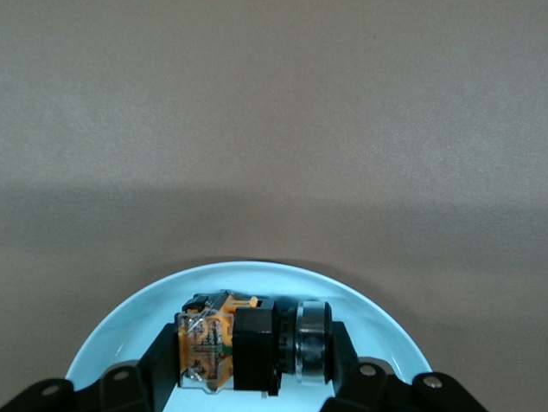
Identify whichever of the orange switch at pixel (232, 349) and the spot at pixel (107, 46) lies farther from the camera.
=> spot at pixel (107, 46)
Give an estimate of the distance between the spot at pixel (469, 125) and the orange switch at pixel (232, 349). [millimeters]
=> 148
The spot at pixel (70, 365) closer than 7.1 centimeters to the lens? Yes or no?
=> no
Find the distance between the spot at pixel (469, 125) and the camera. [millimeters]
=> 157
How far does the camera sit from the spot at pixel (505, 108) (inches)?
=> 6.1
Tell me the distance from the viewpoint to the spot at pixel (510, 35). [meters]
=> 0.153
